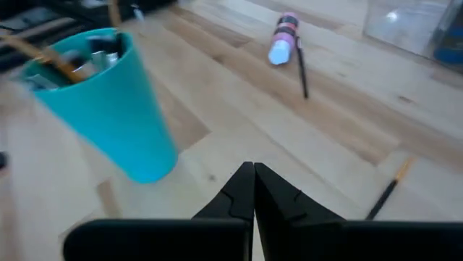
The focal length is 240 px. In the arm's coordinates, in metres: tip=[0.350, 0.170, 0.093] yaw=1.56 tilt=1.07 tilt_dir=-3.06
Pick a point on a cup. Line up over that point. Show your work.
Cup: at (109, 102)
Spot straight below the gripper: (265, 238)
Error right in the picture ≈ -0.094 m
Error up in the picture ≈ 0.060 m
Picture right, in the arm's axes = (cos(yaw), sin(yaw)) = (cos(1.56), sin(1.56)) = (0.011, 1.000)
Picture up, in the arm's axes = (-sin(yaw), cos(yaw)) = (-1.000, 0.011)
Move = error right × picture right + error up × picture up = -0.094 × (0.011, 1.000) + 0.060 × (-1.000, 0.011) = (-0.061, -0.093) m
Goal = tip + move = (0.350, 0.170) + (-0.061, -0.093) = (0.289, 0.077) m
Length of the move = √((-0.061)² + (-0.093)²) = 0.111 m
Already lined up (within 0.02 m)? 0.111 ≥ 0.02, so no
